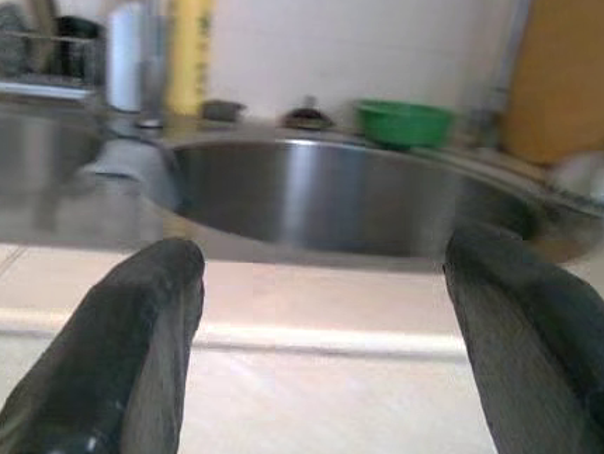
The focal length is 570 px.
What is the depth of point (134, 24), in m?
0.691
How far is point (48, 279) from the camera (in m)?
0.267
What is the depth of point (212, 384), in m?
0.248
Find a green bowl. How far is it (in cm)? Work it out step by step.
Location: (389, 122)
Opposite edges: (359, 120), (448, 131)
Apparent size = sqrt((448 - 359)^2 + (131 - 120)^2) = 90 px
Physical size ≈ 11.4 cm
Distance = focal length * physical size / apparent size = 570 * 11.4 / 90 = 72.2 cm
